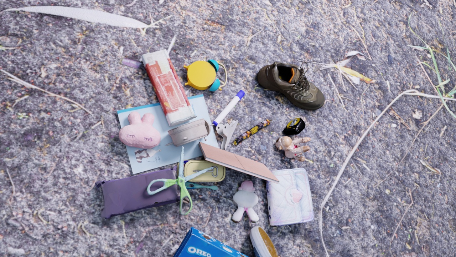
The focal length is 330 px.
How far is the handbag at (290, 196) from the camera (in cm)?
95.6
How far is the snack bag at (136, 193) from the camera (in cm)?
83.0
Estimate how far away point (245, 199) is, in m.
0.909
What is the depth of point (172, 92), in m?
0.910
